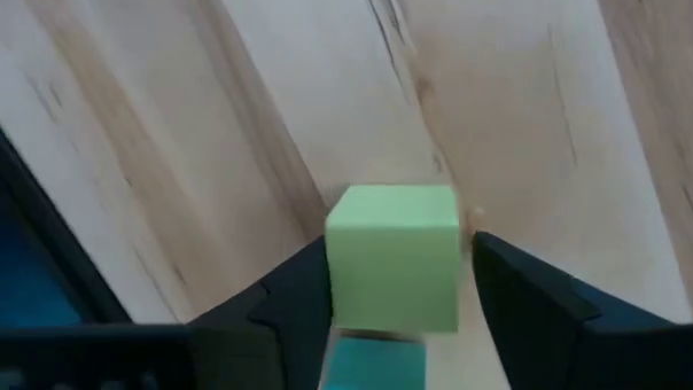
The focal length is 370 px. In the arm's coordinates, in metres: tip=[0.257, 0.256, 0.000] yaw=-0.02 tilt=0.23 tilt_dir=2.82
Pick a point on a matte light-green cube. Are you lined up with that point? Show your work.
Matte light-green cube: pixel (394, 256)
Spot straight below the gripper: (410, 248)
Offset right in the image ≈ -0.001 m
Offset up in the image ≈ 0.008 m, ignoring height (the point only appears below the landing spot because of the viewpoint)
Image right, in the arm's axes = (cos(yaw), sin(yaw)) = (cos(-0.02), sin(-0.02)) = (1.000, -0.020)
Image up, in the arm's axes = (-sin(yaw), cos(yaw)) = (0.020, 1.000)
Move = offset right × image right + offset up × image up = -0.001 × (1.000, -0.020) + 0.008 × (0.020, 1.000) = (-0.001, 0.008) m
Goal = tip + move = (0.257, 0.256) + (-0.001, 0.008) = (0.256, 0.264) m
Length of the move = √((-0.001)² + 0.008²) = 0.008 m
Lined up (within 0.02 m)? 0.008 < 0.02, so yes
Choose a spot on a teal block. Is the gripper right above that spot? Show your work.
Teal block: pixel (370, 365)
Spot straight below the gripper: (410, 248)
Offset right in the image ≈ -0.011 m
Offset up in the image ≈ -0.040 m
Image right, in the arm's axes = (cos(yaw), sin(yaw)) = (cos(-0.02), sin(-0.02)) = (1.000, -0.020)
Image up, in the arm's axes = (-sin(yaw), cos(yaw)) = (0.020, 1.000)
Move = offset right × image right + offset up × image up = -0.011 × (1.000, -0.020) + (-0.040) × (0.020, 1.000) = (-0.012, -0.040) m
Goal = tip + move = (0.257, 0.256) + (-0.012, -0.040) = (0.245, 0.216) m
Length of the move = √((-0.012)² + (-0.040)²) = 0.042 m
Lined up (within 0.02 m)? 0.042 ≥ 0.02, so no
